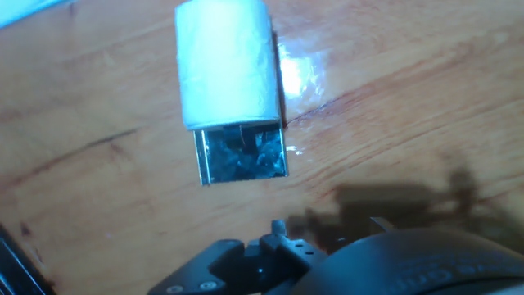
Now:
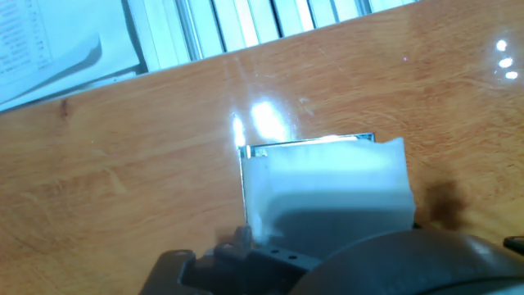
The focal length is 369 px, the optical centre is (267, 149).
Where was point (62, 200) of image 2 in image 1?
[75, 70]
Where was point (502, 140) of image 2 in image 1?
[359, 17]
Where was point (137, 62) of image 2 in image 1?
out of view
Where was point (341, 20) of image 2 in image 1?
out of view
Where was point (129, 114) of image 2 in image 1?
[112, 11]
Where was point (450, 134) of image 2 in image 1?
[324, 15]
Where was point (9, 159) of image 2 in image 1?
[40, 45]
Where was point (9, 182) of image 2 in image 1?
[41, 60]
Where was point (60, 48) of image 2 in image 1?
out of view
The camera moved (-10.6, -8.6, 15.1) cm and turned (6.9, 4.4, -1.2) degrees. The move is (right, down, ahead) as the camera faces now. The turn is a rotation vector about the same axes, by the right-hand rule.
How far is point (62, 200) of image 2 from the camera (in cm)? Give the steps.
Match in image 1: (75, 70)
Lens distortion: small
Corrected for the turn = (75, 70) rotated by (-6.9, -4.4, 1.2) degrees = (43, 109)
Disparity in y = 109 − 200 = -91 px
Pixels from centre = 109 − 149 = -40 px
Depth = (focal length × move down − pixels from centre × move ahead) ÷ disparity = (369 × (-8.6) − (-40) × 15.1) ÷ (-91) = (-3173.4 − (-604)) ÷ (-91) = -2569.4 ÷ (-91) = 28.2 cm
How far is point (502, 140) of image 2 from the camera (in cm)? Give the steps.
Match in image 1: (359, 17)
Lens distortion: small
Corrected for the turn = (359, 17) rotated by (-6.9, -4.4, 1.2) degrees = (329, 68)
Disparity in x = 329 − 502 = -173 px
Pixels from centre = 329 − 267 = 62 px
Depth = (focal length × move right − pixels from centre × move ahead) ÷ disparity = (369 × (-10.6) − 62 × 15.1) ÷ (-173) = (-3911.4 − 936.2) ÷ (-173) = -4847.6 ÷ (-173) = 28.0 cm
